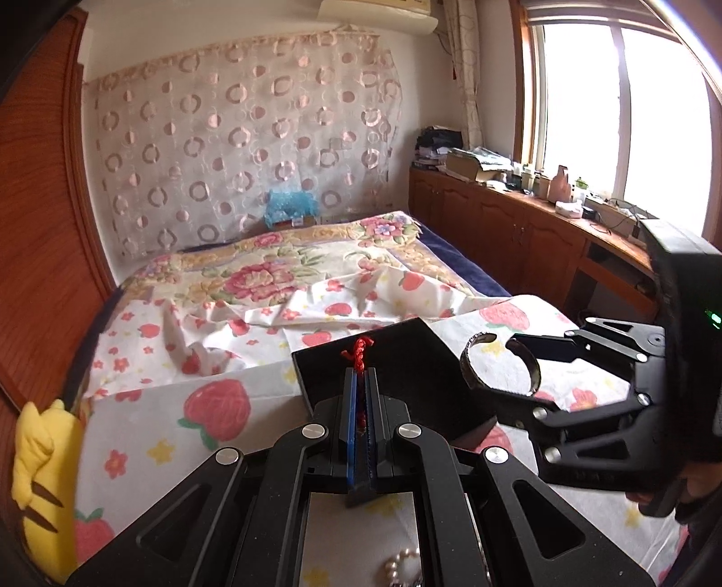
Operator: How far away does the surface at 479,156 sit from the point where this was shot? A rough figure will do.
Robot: 139 cm.
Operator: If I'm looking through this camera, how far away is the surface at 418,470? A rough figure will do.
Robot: 6 cm.
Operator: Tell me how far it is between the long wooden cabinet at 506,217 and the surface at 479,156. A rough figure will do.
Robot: 42 cm.
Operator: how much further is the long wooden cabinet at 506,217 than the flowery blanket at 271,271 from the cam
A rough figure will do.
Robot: 29 cm.
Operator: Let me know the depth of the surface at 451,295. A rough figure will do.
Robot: 71 cm.
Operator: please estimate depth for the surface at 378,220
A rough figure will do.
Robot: 136 cm.
